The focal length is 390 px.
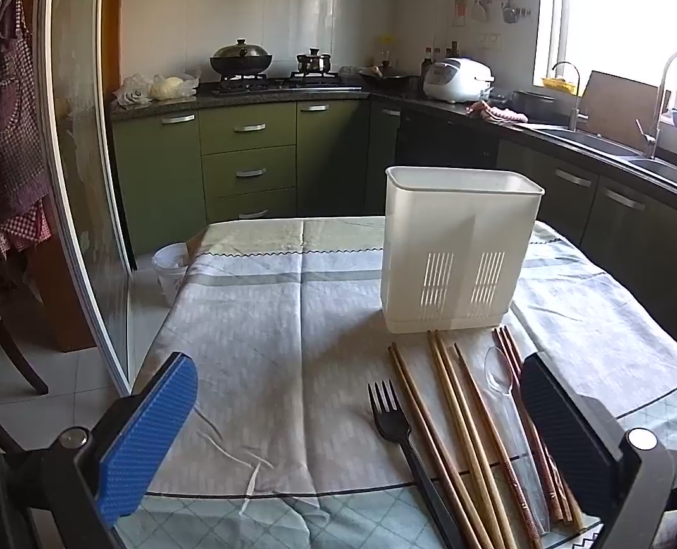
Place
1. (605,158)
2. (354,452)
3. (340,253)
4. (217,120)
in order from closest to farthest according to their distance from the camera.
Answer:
1. (354,452)
2. (340,253)
3. (605,158)
4. (217,120)

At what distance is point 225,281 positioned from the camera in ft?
1.530

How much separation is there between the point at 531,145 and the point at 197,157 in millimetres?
1387

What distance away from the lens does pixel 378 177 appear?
1971 millimetres

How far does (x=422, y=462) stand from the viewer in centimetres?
26.5

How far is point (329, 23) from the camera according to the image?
2.043 m

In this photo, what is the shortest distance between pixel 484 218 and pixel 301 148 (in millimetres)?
1653

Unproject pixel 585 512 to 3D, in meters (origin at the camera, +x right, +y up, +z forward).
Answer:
(0.053, -0.054, 0.061)

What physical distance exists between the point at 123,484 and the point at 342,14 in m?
2.587

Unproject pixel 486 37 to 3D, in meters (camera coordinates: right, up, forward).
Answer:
(0.774, 1.242, 1.665)

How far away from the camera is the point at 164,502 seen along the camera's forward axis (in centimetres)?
22.1

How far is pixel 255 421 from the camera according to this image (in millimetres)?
296

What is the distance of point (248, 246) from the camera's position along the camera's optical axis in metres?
0.544

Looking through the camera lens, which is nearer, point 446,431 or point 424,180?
point 446,431

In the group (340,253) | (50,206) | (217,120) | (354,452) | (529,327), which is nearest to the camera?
(354,452)

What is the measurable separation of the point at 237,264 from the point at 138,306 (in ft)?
4.210

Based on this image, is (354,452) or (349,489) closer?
(349,489)

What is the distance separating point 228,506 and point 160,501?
51 millimetres

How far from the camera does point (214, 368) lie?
0.343m

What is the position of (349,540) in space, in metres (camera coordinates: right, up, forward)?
(0.005, -0.174, 0.211)

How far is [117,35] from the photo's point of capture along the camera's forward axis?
1.532m

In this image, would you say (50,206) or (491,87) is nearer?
(50,206)

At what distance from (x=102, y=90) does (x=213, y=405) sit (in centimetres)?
152.5
